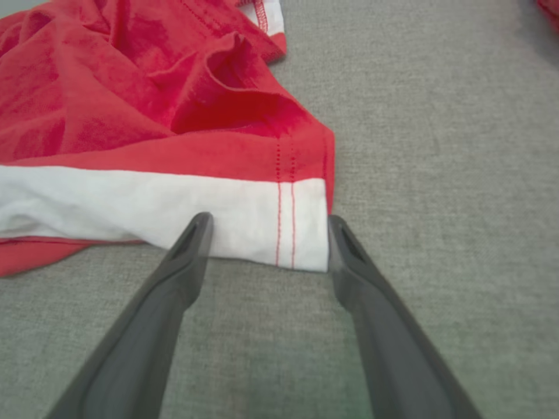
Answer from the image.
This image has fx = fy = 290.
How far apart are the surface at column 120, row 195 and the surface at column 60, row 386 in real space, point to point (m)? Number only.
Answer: 0.073
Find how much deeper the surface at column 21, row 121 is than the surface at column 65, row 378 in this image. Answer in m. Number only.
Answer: 0.037
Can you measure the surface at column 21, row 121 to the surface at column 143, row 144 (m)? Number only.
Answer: 0.081
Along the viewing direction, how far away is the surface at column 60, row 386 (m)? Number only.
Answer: 0.098
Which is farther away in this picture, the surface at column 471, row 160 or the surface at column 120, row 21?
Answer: surface at column 120, row 21
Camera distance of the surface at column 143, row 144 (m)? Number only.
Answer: 0.114
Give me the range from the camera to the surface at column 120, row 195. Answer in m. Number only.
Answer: 0.105
